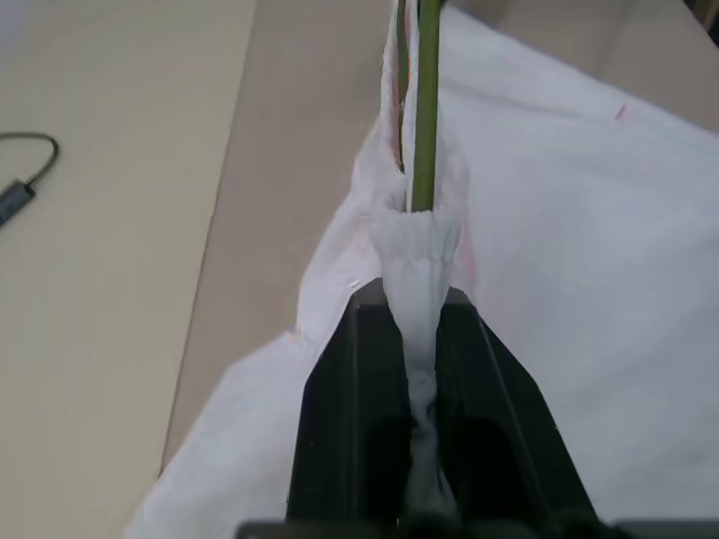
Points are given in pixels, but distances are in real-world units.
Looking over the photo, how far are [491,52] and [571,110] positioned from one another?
0.280 ft

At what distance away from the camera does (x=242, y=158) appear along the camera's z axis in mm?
345

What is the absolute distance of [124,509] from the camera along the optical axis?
225mm

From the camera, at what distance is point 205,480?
0.209 meters

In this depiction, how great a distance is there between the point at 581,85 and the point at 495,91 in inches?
2.16

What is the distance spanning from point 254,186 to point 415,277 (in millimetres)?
277

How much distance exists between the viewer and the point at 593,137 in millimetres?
265

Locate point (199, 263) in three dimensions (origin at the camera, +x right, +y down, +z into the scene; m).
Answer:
(-0.108, -0.006, 0.300)

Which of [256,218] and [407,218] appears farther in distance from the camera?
[256,218]

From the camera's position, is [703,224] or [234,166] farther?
[234,166]

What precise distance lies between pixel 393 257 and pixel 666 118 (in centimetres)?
27.4

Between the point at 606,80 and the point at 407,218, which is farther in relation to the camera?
the point at 606,80

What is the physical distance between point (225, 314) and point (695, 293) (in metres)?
0.255

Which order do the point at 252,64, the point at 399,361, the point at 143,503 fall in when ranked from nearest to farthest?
the point at 399,361, the point at 143,503, the point at 252,64

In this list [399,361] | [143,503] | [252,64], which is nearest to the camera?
[399,361]

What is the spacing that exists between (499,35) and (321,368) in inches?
13.70

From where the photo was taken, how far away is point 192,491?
0.682 feet

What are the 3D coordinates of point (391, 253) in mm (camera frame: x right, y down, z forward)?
(5, -3, 69)

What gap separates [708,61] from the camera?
11.26 inches

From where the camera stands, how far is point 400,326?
0.069 m

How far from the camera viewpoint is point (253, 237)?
29.9 cm

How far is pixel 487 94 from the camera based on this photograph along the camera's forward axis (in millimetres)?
311

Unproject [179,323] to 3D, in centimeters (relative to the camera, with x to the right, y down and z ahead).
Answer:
(-11.2, 3.2, 27.7)
